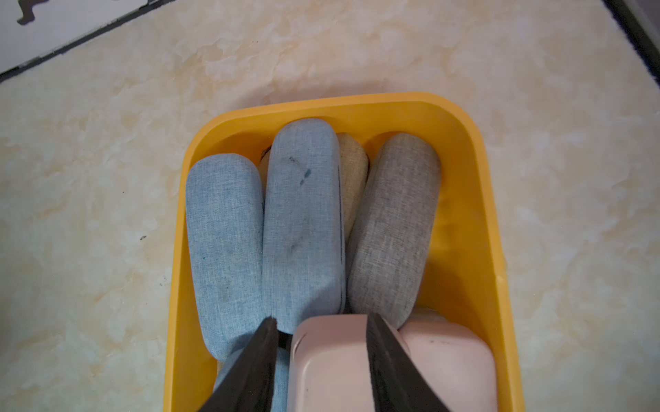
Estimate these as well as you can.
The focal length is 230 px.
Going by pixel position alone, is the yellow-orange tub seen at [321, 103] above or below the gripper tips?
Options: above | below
above
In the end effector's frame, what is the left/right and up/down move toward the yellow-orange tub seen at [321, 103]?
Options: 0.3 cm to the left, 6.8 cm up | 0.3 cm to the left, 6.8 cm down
0.3 cm to the left, 6.8 cm up
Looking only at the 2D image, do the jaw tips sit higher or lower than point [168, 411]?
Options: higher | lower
higher
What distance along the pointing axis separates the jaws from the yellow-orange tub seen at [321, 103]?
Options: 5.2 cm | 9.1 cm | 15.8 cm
15.8 cm
